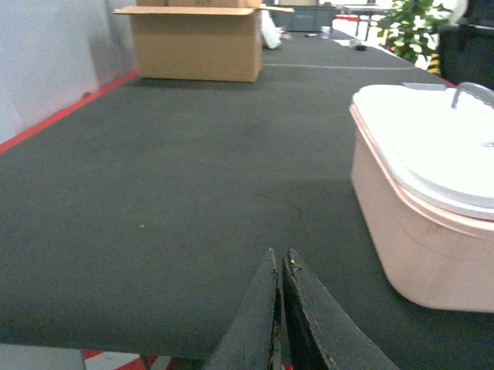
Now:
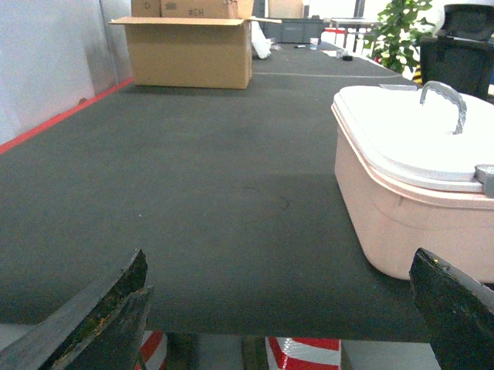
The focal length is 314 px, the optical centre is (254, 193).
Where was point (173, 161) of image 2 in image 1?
[178, 163]
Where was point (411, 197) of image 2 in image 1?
[448, 226]
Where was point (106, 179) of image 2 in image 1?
[108, 183]
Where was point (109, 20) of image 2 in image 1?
[113, 10]
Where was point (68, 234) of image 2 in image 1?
[65, 247]
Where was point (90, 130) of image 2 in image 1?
[93, 128]
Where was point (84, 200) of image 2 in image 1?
[84, 207]
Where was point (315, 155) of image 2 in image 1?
[329, 157]
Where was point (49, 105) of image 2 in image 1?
[52, 100]
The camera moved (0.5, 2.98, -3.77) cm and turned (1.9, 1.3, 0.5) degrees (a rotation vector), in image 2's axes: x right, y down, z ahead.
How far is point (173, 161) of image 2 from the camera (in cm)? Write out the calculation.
Match in image 1: (178, 163)
Lens distortion: small
With the camera's turn undone = (178, 163) rotated by (-1.9, -1.3, -0.5) degrees = (170, 174)
Shift in y = 174 - 161 = 13 px
Pixels from centre = 174 - 193 = -19 px
Depth = (focal length * move down - pixels from centre * move ahead) / shift = (314 * 2.98 - (-19) * (-3.77)) / 13 = (935.72 - 71.63) / 13 = 864.09 / 13 = 66.5 cm
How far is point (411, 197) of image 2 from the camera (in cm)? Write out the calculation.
Match in image 1: (448, 226)
Lens distortion: small
With the camera's turn undone = (448, 226) rotated by (-1.9, -1.3, -0.5) degrees = (439, 234)
Shift in y = 234 - 197 = 37 px
Pixels from centre = 234 - 193 = 41 px
Depth = (focal length * move down - pixels from centre * move ahead) / shift = (314 * 2.98 - 41 * (-3.77)) / 37 = (935.72 - (-154.57)) / 37 = 1090.29 / 37 = 29.5 cm
